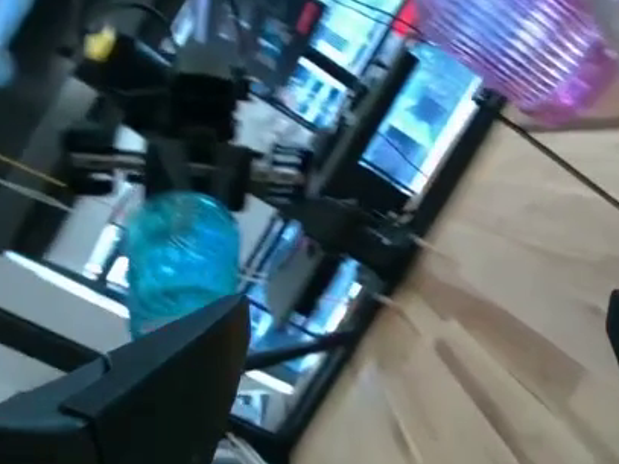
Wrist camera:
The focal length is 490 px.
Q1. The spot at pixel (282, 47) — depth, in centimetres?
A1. Approx. 137.6 centimetres

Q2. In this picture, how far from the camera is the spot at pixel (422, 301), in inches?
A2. Approx. 26.2 inches

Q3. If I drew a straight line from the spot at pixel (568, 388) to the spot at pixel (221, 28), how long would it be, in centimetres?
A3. Approx. 138.6 centimetres

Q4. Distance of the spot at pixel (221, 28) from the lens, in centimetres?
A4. Approx. 145.6 centimetres

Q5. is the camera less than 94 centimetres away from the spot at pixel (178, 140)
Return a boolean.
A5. True

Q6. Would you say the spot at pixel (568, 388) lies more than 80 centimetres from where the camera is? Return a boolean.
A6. False

